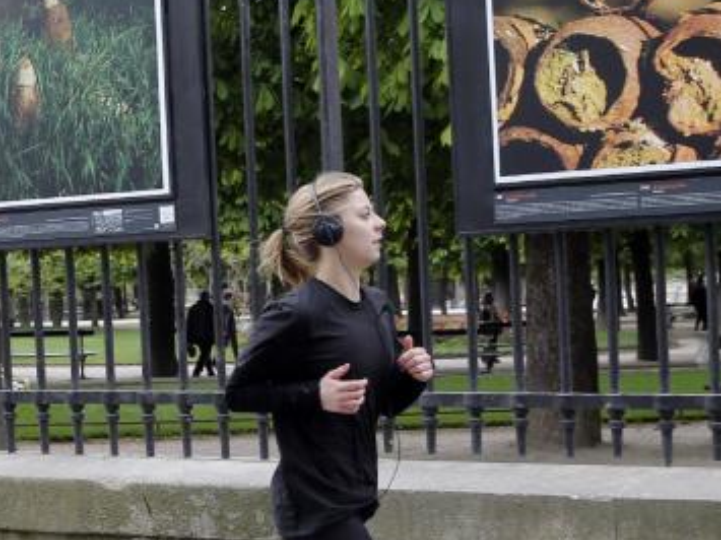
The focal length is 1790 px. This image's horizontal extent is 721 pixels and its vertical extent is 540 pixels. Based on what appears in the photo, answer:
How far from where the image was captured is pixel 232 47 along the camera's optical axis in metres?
13.0

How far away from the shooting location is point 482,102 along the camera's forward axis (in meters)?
5.92

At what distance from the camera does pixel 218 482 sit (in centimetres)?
604

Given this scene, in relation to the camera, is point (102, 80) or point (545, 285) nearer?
point (102, 80)

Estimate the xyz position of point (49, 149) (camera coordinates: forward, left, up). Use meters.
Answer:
(6.69, 1.17, 0.46)

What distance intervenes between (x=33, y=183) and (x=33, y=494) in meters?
1.19

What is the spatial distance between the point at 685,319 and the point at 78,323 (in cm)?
4257

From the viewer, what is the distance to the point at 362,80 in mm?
10376

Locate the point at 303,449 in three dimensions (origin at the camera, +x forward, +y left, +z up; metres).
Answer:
(4.47, 0.14, -0.45)

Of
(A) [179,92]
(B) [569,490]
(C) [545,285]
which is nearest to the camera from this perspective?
(B) [569,490]

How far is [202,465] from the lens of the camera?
6.24 metres

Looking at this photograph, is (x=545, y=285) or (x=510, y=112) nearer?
(x=510, y=112)

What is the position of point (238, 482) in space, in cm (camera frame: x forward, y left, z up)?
(600, 41, -71)

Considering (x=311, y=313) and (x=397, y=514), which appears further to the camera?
(x=397, y=514)

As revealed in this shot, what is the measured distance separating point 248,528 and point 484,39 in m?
1.80

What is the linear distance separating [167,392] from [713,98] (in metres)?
2.24

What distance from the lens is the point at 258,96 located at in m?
12.6

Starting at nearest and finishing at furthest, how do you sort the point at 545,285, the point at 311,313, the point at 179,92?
1. the point at 311,313
2. the point at 179,92
3. the point at 545,285

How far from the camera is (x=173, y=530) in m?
6.10

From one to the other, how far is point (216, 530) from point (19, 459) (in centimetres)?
105

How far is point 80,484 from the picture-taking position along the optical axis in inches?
248

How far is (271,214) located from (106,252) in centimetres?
785

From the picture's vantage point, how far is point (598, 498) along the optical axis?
536cm
